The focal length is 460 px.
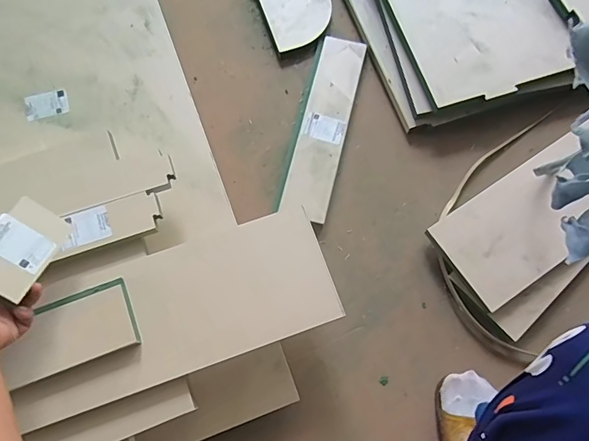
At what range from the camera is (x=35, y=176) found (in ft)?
1.968

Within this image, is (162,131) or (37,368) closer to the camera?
(37,368)

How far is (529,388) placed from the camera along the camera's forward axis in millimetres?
257

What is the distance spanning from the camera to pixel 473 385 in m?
0.552

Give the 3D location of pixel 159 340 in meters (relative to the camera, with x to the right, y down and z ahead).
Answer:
(-0.150, 0.133, 0.506)

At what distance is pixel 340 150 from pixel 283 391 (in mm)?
335

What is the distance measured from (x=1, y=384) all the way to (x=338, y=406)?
0.379m

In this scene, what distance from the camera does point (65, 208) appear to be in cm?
58.1

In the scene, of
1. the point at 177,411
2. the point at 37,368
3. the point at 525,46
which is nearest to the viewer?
the point at 37,368

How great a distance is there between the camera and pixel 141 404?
48.8 centimetres

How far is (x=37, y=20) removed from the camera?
659mm

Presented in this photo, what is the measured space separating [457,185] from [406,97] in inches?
5.79

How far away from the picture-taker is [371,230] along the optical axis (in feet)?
2.078

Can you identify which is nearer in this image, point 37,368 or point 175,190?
point 37,368

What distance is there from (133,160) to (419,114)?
405 millimetres

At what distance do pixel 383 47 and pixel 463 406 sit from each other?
1.662ft

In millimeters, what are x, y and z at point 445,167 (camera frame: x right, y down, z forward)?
(221, -77, 664)

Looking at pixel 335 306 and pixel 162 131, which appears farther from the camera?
pixel 162 131

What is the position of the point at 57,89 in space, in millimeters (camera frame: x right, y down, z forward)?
(-333, -184, 642)

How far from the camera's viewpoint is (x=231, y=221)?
61.3cm

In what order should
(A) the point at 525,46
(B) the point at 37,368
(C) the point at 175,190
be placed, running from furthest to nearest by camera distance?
(A) the point at 525,46
(C) the point at 175,190
(B) the point at 37,368

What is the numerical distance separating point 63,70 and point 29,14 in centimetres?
10.2

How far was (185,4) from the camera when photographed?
28.21 inches
